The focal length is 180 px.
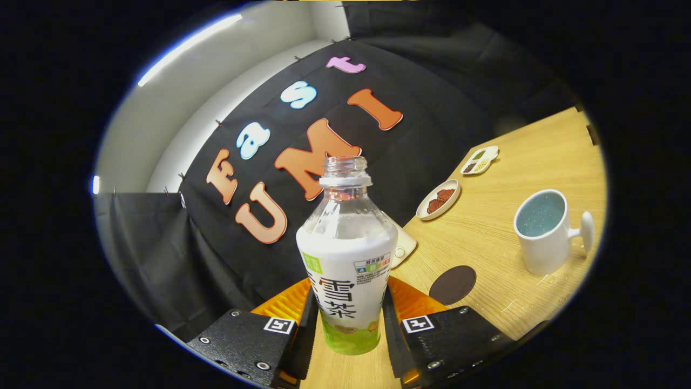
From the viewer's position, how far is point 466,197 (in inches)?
19.26

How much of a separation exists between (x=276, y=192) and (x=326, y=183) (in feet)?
2.581

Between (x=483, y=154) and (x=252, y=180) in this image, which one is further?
(x=252, y=180)

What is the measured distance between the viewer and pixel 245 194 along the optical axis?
0.828m

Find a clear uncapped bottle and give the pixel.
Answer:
(346, 259)

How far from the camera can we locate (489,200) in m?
0.373

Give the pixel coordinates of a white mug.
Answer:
(545, 229)

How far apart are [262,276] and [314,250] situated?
3.128ft

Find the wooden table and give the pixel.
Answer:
(513, 162)

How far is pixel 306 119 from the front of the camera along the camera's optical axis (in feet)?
2.611

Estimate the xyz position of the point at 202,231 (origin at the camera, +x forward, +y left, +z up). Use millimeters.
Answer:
(814, 936, -218)

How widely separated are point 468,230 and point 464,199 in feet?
0.577

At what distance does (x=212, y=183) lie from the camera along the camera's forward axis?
86.3 cm

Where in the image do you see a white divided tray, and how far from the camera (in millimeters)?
(480, 159), 568 millimeters

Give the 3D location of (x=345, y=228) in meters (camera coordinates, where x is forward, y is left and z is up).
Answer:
(0.086, 0.002, -0.015)

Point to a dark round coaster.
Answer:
(452, 284)

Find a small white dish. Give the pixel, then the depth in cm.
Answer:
[439,199], 60.4 cm

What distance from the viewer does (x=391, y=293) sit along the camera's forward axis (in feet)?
0.348

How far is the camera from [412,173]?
761 mm

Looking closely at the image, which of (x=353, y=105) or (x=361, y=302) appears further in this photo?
(x=353, y=105)

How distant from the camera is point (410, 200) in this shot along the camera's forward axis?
2.493ft

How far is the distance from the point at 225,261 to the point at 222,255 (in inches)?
2.09
